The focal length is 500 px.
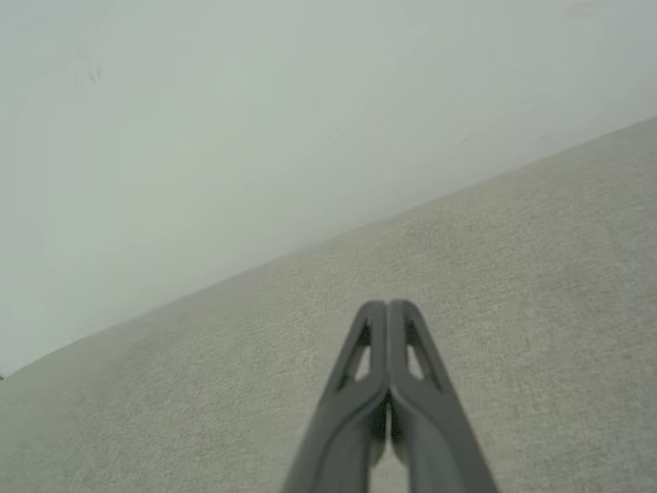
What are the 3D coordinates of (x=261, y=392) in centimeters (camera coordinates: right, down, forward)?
(-4.8, 10.3, 35.0)

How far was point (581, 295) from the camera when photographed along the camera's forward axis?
27.1cm

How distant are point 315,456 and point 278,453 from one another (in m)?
0.247

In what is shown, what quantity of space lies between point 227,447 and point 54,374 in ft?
1.292

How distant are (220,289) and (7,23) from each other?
0.430 metres

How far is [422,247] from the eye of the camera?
405mm

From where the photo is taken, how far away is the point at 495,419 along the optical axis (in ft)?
0.775

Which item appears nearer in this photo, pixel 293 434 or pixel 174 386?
pixel 293 434

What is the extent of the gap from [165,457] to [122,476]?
3.9 centimetres

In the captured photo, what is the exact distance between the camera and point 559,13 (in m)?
0.535

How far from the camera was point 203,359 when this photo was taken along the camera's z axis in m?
0.433

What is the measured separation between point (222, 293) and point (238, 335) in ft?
0.398

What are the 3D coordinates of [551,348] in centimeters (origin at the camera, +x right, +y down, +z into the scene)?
(11.9, 5.4, 25.2)

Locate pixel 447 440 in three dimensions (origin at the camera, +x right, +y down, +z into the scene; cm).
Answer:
(1.6, 2.7, 6.6)

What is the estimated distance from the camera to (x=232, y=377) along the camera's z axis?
0.386 meters

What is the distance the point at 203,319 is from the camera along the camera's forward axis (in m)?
0.506

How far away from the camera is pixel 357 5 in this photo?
1.881 feet

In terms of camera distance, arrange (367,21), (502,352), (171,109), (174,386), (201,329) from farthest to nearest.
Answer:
(171,109)
(367,21)
(201,329)
(174,386)
(502,352)

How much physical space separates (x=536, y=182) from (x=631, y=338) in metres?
0.205

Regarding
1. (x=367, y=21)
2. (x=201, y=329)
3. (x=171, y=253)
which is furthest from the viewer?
(x=171, y=253)

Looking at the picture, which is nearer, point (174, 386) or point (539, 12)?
point (174, 386)

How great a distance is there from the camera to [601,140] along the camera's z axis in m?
0.434

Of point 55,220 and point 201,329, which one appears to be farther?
point 55,220
